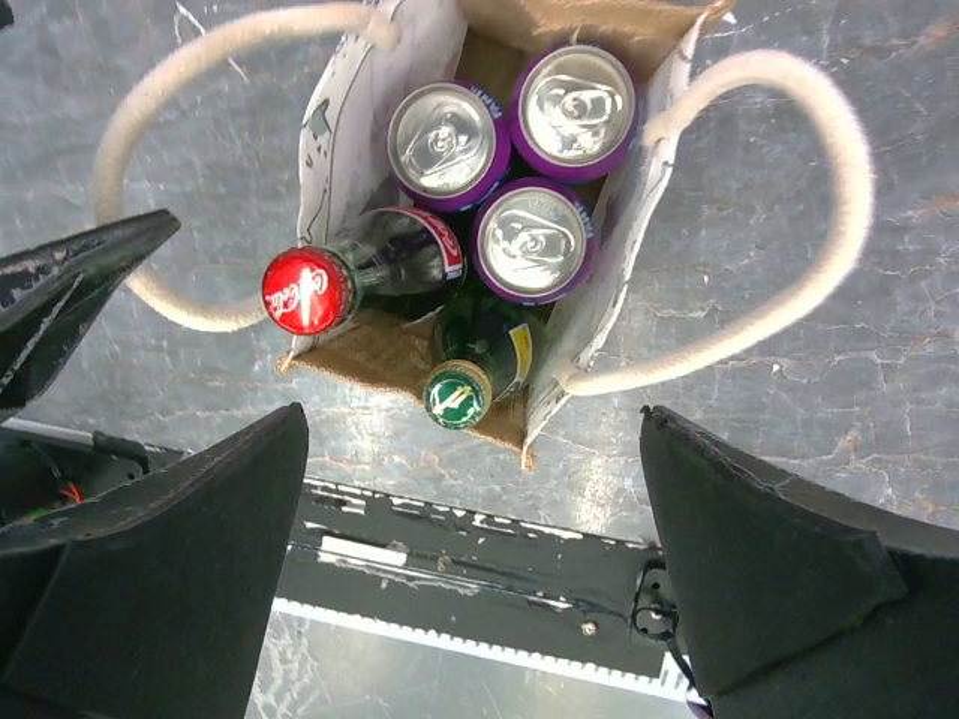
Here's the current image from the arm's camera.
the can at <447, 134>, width 60 mm
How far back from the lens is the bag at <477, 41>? 364 mm
